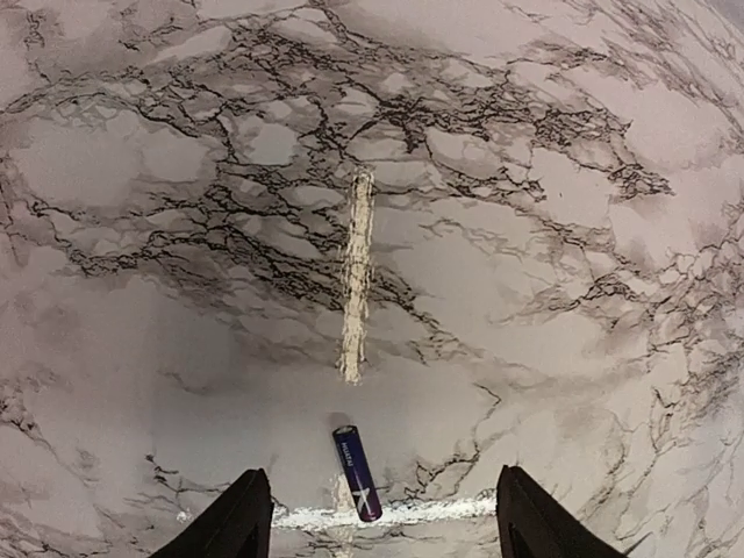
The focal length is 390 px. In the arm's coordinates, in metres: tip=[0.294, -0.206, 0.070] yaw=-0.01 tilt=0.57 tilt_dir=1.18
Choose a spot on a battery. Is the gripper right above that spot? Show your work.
Battery: pixel (347, 438)
Spot straight below the gripper: (349, 434)
Offset right in the picture ≈ -0.001 m
Offset up in the picture ≈ -0.001 m
Picture right, in the arm's axes = (cos(yaw), sin(yaw)) = (cos(-0.01), sin(-0.01)) = (1.000, -0.010)
Picture up, in the arm's axes = (-sin(yaw), cos(yaw)) = (0.010, 1.000)
Move = offset right × picture right + offset up × picture up = -0.001 × (1.000, -0.010) + (-0.001) × (0.010, 1.000) = (-0.001, -0.001) m
Goal = tip + move = (0.294, -0.206) + (-0.001, -0.001) = (0.293, -0.207) m
Length of the move = √((-0.001)² + (-0.001)²) = 0.001 m
Lined up (within 0.02 m)? 0.001 < 0.02, so yes
